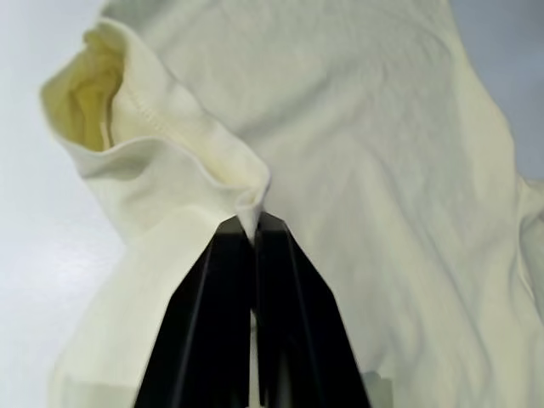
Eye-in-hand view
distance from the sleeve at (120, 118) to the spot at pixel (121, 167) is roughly 2.6 centimetres
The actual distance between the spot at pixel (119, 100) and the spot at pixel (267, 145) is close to 8.7 centimetres.
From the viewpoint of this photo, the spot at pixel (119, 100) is 12.4 centimetres away.
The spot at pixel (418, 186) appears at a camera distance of 21.1 centimetres.
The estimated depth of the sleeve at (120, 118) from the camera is 12.3 centimetres.
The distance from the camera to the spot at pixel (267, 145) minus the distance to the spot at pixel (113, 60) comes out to 5.0 centimetres.
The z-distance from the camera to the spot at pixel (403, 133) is 22.2 centimetres.
